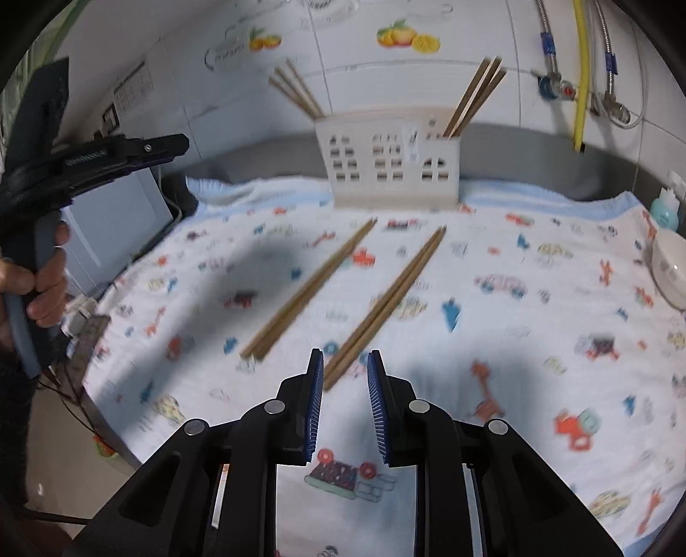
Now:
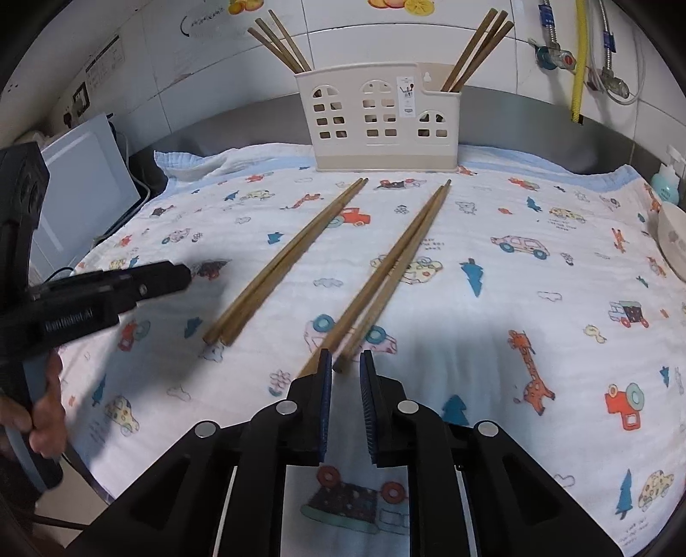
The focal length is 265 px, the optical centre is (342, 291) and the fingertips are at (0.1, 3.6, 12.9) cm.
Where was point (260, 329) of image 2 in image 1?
[284, 350]
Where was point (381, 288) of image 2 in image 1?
[375, 322]
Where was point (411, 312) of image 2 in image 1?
[395, 344]
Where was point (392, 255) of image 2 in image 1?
[387, 296]
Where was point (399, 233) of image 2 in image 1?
[396, 275]
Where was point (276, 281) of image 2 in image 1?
[297, 312]
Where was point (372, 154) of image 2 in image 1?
[382, 194]
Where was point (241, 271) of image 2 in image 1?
[269, 302]
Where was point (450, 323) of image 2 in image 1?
[424, 354]
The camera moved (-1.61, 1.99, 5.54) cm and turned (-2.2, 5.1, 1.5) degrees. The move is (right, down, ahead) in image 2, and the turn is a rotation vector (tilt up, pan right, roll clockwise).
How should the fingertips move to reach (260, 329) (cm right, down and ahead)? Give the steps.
In image 1: (284, 350)
Lens distortion: too large to triangulate
Depth by eye ≈ 16.6 cm
Right of the camera ≈ -5.3 cm
Down from the camera ≈ 2.5 cm
Offset = (right, down, depth) − fingertips = (-5.3, 2.5, 16.6) − (0.1, 3.6, 12.9) = (-5.4, -1.1, 3.7) cm
Would closing now pinch that exact spot? no
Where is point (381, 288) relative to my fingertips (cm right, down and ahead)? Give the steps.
In image 1: (375, 322)
Lens distortion: small
With the camera's turn undone = (375, 322) rotated by (2.2, -5.1, -1.5) degrees = (352, 311)
Disparity in x = 352 − 381 = -29 px
Pixels from centre = 352 − 342 = 10 px
Depth = (focal length × move right − pixels from centre × move ahead) ÷ disparity = (265 × (-1.61) − 10 × 5.54) ÷ (-29) = (-426.65 − 55.4) ÷ (-29) = -482.05 ÷ (-29) = 16.6 cm
Right of the camera = (x − centre x) × depth ÷ focal length = (381 − 342) × 16.6 ÷ 265 = 2.4 cm
Down from the camera = (y − centre y) × depth ÷ focal length = (288 − 291) × 16.6 ÷ 265 = -0.2 cm
Offset = (right, down, depth) − fingertips = (2.4, -0.2, 16.6) − (0.1, 3.6, 12.9) = (2.3, -3.8, 3.7) cm
Would closing now pinch that exact spot? no
